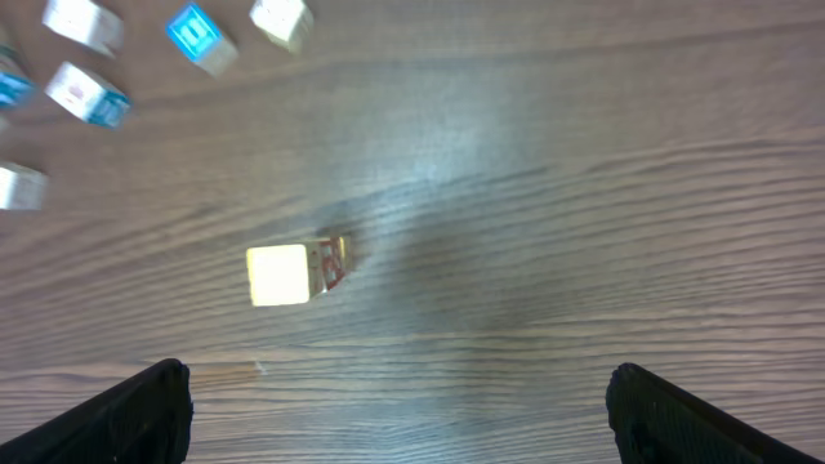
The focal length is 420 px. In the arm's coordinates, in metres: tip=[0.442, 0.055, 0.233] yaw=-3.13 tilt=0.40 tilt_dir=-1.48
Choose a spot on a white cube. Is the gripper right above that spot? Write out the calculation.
White cube: at (23, 182)
Where the gripper would land: (420, 266)
Error right in the picture ≈ -0.310 m
Error up in the picture ≈ 0.065 m
Picture right, in the arm's axes = (cos(yaw), sin(yaw)) = (cos(-3.13), sin(-3.13)) = (-1.000, -0.012)
Picture up, in the arm's axes = (-sin(yaw), cos(yaw)) = (0.012, -1.000)
Move = error right × picture right + error up × picture up = -0.310 × (-1.000, -0.012) + 0.065 × (0.012, -1.000) = (0.311, -0.061) m
Goal = tip + move = (0.442, 0.055) + (0.311, -0.061) = (0.753, -0.006) m
Distance to move = √(0.311² + (-0.061)²) = 0.317 m
Lined up (within 0.02 m)? 0.317 ≥ 0.02, so no
